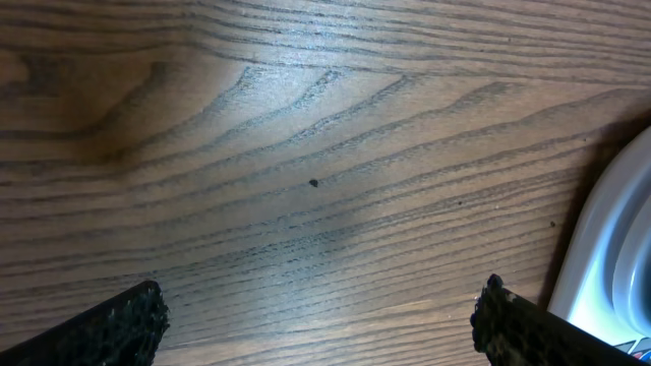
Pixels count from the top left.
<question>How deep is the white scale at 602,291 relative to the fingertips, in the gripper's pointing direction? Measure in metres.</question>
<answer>0.081</answer>
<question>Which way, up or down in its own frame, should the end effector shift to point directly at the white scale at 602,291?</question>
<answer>down</answer>
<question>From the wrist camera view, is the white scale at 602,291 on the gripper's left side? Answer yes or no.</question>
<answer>no</answer>
